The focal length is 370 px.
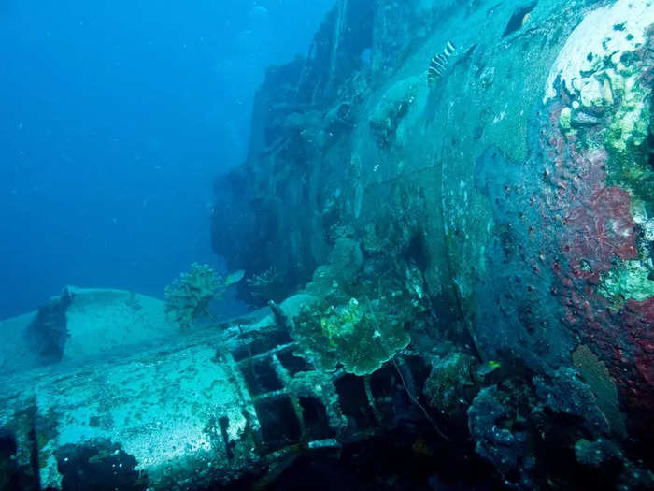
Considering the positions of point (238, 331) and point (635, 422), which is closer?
point (635, 422)

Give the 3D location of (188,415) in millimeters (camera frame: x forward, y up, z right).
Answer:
(2967, -1367, -1115)

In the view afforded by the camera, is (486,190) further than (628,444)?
Yes

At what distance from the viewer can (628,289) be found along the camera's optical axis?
166cm

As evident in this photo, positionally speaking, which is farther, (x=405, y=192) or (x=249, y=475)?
(x=405, y=192)

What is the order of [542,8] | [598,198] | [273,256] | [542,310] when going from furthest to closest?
1. [273,256]
2. [542,8]
3. [542,310]
4. [598,198]

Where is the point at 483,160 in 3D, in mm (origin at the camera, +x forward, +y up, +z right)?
(2588, 596, 1097)

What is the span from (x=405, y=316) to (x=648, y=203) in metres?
2.38

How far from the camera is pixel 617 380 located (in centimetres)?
178

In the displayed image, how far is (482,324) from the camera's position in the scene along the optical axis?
277cm

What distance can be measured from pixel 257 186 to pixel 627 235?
9.13m

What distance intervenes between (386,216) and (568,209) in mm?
2424

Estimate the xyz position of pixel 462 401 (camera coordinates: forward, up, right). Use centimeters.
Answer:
(276, -117, 102)

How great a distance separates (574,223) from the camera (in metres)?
1.86

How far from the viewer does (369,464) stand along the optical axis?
295cm

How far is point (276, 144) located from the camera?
9094 millimetres

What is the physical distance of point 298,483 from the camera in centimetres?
289

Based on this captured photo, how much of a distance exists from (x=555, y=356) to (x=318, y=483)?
6.51ft

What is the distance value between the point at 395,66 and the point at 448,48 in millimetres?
2718

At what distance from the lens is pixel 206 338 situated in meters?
4.26

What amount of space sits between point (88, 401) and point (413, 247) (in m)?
3.18

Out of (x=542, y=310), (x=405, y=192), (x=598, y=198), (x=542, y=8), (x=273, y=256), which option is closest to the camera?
(x=598, y=198)

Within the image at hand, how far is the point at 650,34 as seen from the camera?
1.68m
